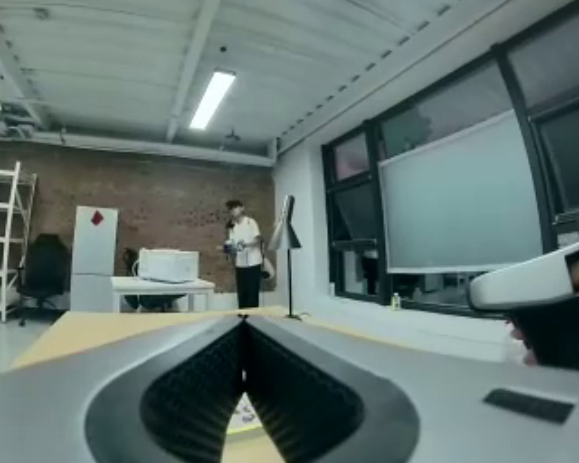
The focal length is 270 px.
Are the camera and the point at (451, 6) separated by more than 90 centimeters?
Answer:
Yes
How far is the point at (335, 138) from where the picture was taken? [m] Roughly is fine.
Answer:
3.85 meters
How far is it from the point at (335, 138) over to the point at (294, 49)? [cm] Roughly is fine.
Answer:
175 centimeters
